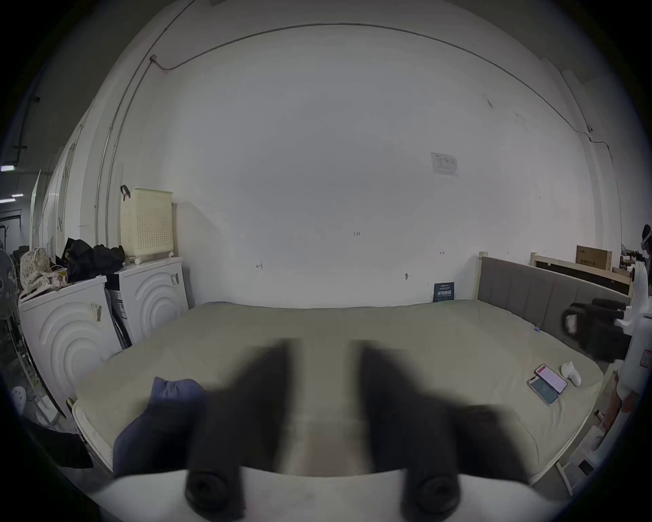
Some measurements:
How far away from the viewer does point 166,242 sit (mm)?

Approximately 1095 millimetres.

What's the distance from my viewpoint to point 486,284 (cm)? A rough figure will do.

Approximately 102 centimetres.

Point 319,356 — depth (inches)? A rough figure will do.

Approximately 27 inches.

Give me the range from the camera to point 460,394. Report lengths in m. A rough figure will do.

Approximately 0.39 metres.

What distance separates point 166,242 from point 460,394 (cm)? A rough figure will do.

Approximately 181 centimetres.

